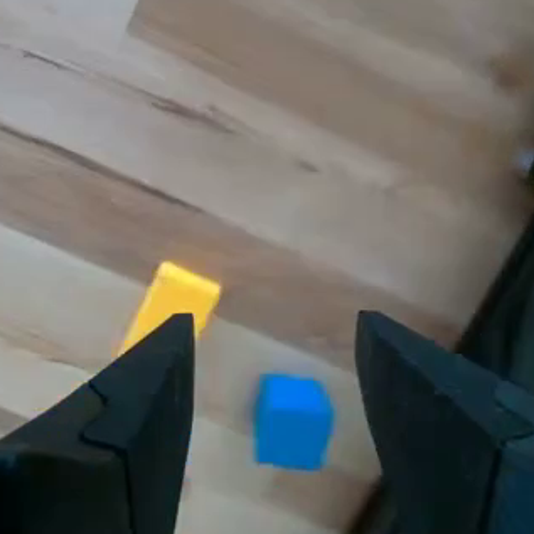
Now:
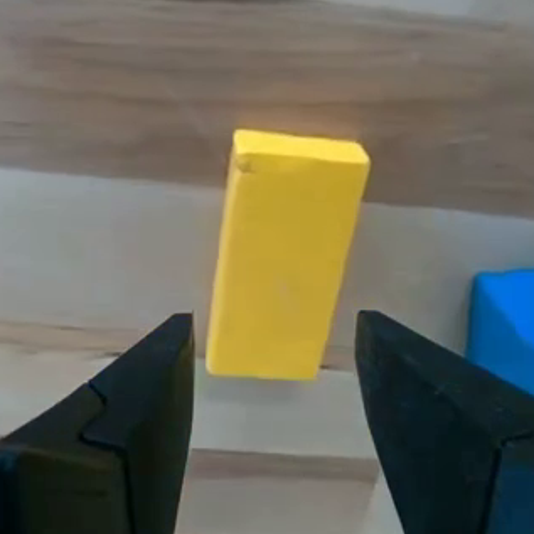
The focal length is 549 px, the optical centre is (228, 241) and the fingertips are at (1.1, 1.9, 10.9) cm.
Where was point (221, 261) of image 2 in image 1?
[134, 322]
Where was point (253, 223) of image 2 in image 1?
[155, 309]
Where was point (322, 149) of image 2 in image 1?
[200, 282]
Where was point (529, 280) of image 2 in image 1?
[289, 382]
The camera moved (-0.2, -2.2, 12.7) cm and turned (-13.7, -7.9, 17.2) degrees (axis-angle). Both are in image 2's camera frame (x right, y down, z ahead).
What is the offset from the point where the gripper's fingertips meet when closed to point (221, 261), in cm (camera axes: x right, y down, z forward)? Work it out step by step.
In image 1: (134, 322)
Lens distortion: small
With the camera's turn undone = (134, 322) rotated by (13.7, 7.9, -17.2) degrees = (218, 204)
Disparity in y = 204 - 261 = -57 px
Pixels from centre = 204 - 241 = -37 px
Depth = (focal length · move down - pixels from centre · move ahead) / disparity = (549 · (-2.2) - (-37) · 12.7) / (-57) = (-1207.8 - (-469.9)) / (-57) = -737.9 / (-57) = 12.9 cm
Right of the camera = (x - centre x) · depth / focal length = (221 - 228) · 12.9 / 549 = -0.2 cm
Down from the camera = (y - centre y) · depth / focal length = (261 - 241) · 12.9 / 549 = 0.5 cm
Offset = (right, down, depth) - fingertips = (-0.2, 0.5, 12.9) - (1.1, 1.9, 10.9) = (-1.3, -1.4, 2.0) cm
Between the fingers? no
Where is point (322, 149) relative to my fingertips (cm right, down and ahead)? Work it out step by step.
In image 1: (200, 282)
Lens distortion: small
With the camera's turn undone = (200, 282) rotated by (13.7, 7.9, -17.2) degrees = (269, 147)
Disparity in x = 269 - 322 = -53 px
Pixels from centre = 269 - 228 = 41 px
Depth = (focal length · move right - pixels from centre · move ahead) / disparity = (549 · (-0.2) - 41 · 12.7) / (-53) = (-109.8 - 520.7) / (-53) = -630.5 / (-53) = 11.9 cm
Right of the camera = (x - centre x) · depth / focal length = (322 - 228) · 11.9 / 549 = 2.0 cm
Down from the camera = (y - centre y) · depth / focal length = (149 - 241) · 11.9 / 549 = -2.0 cm
Offset = (right, down, depth) - fingertips = (2.0, -2.0, 11.9) - (1.1, 1.9, 10.9) = (0.9, -3.9, 1.0) cm
Between the fingers? no
